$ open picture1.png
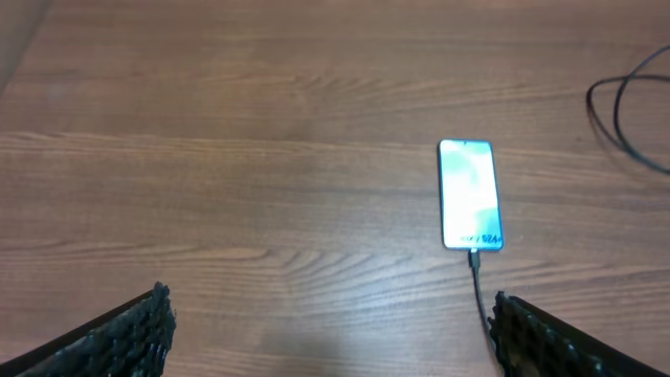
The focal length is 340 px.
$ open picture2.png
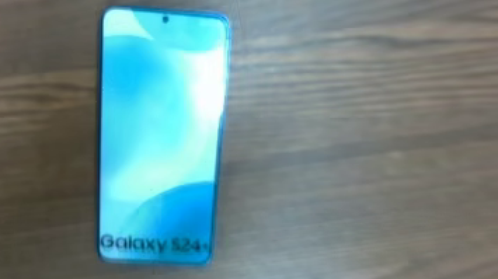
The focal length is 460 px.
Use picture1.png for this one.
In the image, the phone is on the right.
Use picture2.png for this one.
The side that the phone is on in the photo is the left.
